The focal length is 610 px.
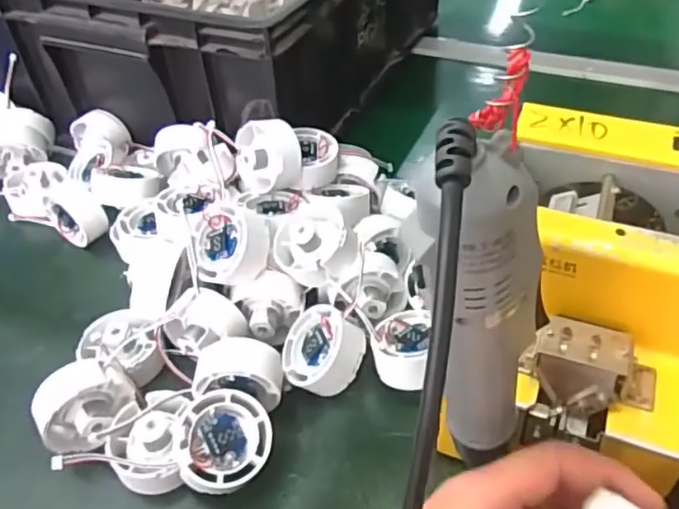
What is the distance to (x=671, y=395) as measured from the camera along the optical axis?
1.012 ft

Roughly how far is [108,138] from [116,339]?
0.24 m

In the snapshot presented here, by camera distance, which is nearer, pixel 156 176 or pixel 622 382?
pixel 622 382

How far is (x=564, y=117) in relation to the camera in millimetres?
370

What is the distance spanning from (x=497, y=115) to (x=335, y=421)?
0.878 feet

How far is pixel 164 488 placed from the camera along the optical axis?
1.239 ft

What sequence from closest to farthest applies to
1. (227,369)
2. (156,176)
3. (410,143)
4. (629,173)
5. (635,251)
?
(635,251)
(629,173)
(227,369)
(156,176)
(410,143)

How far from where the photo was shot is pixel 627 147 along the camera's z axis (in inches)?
13.81

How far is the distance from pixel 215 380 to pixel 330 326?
78 millimetres

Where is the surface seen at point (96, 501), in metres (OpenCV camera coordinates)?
(-0.144, 0.147, 0.387)

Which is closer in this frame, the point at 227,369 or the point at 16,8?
the point at 227,369

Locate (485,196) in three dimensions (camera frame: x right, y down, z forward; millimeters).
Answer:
(43, -17, 176)

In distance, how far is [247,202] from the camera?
1.534 feet

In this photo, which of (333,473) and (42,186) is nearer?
(333,473)

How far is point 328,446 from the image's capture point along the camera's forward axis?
381 millimetres

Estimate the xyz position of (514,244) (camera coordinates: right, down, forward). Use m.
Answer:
(0.056, -0.003, 0.192)

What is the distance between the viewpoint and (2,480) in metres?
0.40

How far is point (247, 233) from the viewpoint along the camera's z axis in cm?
41.0

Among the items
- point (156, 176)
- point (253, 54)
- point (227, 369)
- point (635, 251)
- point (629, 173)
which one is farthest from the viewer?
point (156, 176)

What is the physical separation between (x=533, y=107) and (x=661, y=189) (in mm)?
92

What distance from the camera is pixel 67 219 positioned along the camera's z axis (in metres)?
0.53

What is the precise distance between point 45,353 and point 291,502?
0.21 meters

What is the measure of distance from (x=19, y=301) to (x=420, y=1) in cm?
58.5
